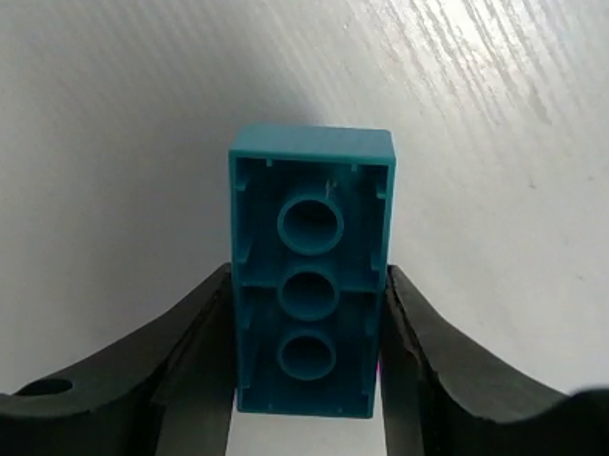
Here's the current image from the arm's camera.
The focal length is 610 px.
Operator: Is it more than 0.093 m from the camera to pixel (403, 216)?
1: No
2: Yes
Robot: 2
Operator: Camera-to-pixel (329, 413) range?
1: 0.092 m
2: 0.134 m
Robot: 2
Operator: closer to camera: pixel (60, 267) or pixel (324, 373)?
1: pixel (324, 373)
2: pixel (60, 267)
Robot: 1
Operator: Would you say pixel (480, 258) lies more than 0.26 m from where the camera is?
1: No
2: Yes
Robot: 1
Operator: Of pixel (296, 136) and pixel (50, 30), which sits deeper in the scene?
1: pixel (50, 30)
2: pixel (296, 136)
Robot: 1
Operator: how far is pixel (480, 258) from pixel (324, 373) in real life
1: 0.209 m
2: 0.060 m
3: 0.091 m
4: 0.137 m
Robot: 3
